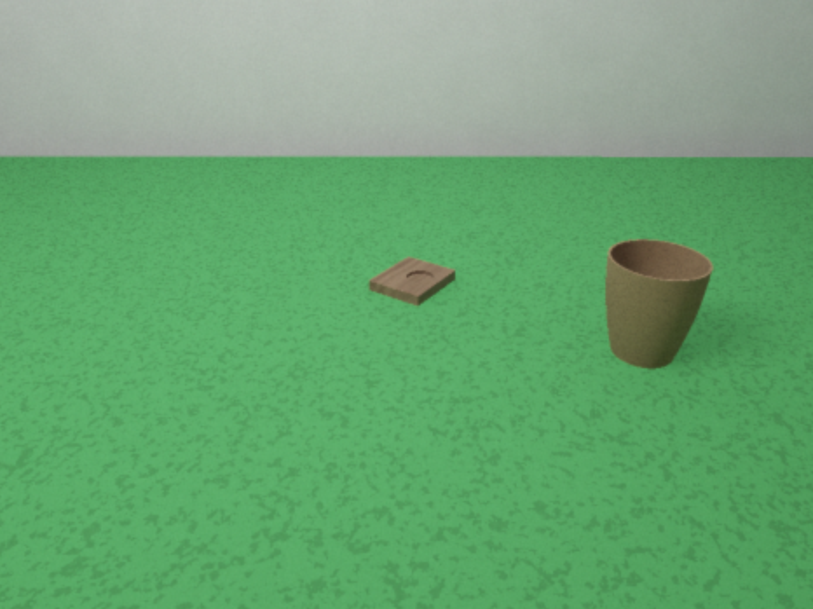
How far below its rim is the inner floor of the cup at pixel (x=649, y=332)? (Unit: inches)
2.9
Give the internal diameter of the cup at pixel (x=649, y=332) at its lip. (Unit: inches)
2.6
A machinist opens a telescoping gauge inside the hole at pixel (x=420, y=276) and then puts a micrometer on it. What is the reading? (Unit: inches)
1.0
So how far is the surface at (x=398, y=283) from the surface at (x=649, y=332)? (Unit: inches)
8.5
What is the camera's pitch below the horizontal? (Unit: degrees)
30
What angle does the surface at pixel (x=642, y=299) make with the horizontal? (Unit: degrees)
85
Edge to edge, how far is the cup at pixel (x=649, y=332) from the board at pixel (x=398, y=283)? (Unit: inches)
5.9
